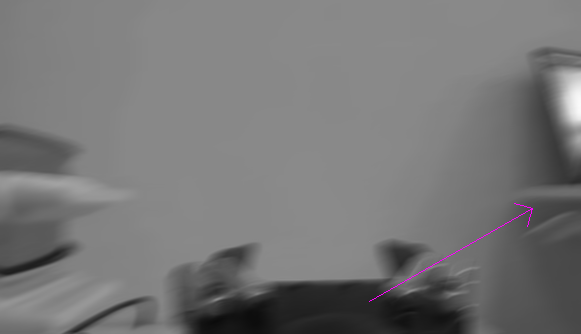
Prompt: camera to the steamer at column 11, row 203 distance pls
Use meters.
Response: 0.149

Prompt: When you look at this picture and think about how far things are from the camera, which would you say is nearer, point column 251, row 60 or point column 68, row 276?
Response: point column 68, row 276

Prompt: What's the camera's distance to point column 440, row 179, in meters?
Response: 0.540

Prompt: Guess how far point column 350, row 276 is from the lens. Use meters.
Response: 0.519

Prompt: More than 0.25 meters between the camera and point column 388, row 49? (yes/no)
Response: yes

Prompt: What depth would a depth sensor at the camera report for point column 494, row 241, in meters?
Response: 0.539

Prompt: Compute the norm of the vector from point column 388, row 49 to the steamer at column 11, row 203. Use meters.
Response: 0.518

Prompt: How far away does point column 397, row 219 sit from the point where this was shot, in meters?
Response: 0.530

